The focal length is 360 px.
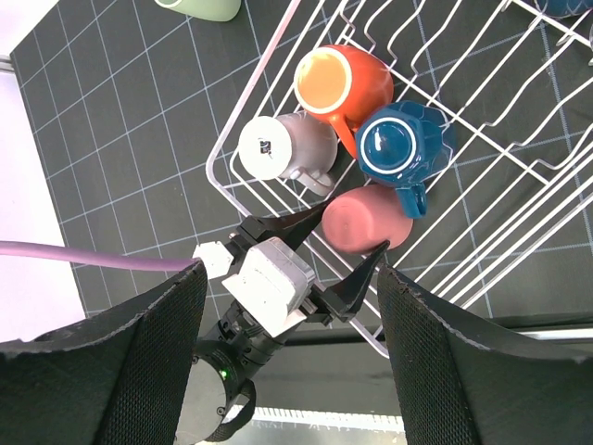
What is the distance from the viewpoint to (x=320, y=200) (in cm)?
49.5

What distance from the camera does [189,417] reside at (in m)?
0.24

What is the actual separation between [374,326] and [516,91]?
322 mm

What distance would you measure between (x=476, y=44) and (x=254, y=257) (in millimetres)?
331

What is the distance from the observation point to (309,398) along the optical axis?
21.83 inches

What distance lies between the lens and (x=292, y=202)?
518 millimetres

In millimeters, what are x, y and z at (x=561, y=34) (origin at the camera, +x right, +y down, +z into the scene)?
(248, -177, 339)

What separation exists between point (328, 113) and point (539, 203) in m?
0.24

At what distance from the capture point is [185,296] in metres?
0.12

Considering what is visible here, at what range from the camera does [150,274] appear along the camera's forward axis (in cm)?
70.3

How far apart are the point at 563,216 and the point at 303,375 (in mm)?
402

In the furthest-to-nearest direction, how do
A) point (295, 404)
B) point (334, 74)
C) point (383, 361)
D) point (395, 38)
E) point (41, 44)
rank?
point (41, 44) > point (295, 404) > point (383, 361) > point (395, 38) > point (334, 74)

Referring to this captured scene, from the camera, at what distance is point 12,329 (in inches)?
30.33

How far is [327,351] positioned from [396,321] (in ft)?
1.44

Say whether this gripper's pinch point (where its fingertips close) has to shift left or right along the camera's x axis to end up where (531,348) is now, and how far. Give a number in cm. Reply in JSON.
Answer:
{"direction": "right", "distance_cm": 4.3}

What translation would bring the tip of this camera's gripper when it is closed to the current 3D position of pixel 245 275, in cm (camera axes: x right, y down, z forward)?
(-3.1, 1.7, 8.6)

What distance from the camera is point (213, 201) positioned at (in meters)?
0.59

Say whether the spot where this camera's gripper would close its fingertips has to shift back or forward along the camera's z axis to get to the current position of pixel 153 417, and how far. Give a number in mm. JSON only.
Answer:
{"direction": "back", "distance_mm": 57}

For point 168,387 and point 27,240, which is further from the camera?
point 27,240

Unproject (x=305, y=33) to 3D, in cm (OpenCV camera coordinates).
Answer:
(1.0, -24.4, 46.7)

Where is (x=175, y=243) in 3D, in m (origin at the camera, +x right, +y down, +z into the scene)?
(-0.220, 0.038, 0.652)

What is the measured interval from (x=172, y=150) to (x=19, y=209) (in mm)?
482

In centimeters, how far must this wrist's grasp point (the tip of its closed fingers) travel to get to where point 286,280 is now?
7.6

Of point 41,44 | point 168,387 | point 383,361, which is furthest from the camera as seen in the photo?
point 41,44

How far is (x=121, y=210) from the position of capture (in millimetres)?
715

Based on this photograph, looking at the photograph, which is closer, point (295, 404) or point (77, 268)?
point (295, 404)
